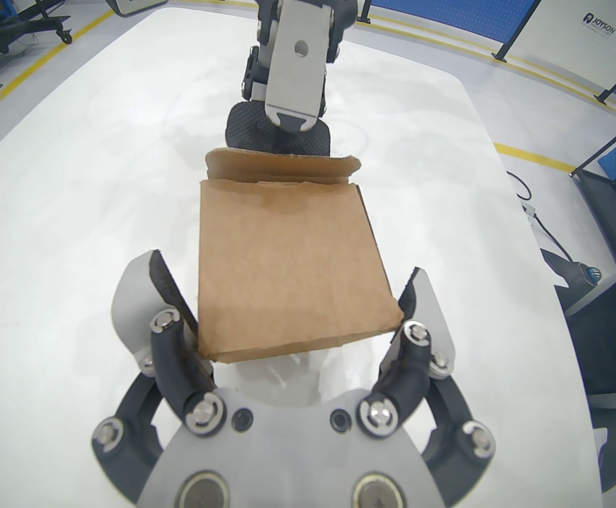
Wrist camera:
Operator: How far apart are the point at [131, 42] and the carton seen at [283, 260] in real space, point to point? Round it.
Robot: 18 in
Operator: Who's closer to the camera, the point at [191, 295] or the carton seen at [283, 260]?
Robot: the carton seen at [283, 260]
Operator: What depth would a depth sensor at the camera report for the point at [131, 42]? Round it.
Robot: 12 in
